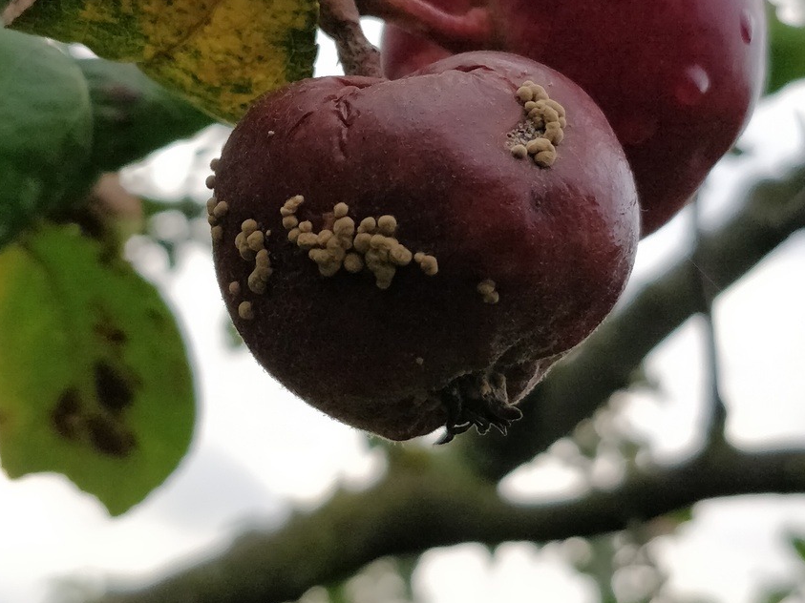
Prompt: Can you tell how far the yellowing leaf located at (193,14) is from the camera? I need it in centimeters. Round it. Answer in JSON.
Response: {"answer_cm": 31}

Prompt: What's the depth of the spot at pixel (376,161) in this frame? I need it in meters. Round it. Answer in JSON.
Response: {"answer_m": 0.29}

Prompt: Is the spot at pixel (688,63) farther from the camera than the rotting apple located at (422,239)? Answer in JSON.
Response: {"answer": true}

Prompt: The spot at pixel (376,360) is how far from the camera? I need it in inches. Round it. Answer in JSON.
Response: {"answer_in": 11}

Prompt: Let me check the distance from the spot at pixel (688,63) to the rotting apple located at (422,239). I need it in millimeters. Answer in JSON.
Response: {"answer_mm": 74}

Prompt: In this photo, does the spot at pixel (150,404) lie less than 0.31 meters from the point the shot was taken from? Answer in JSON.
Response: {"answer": false}

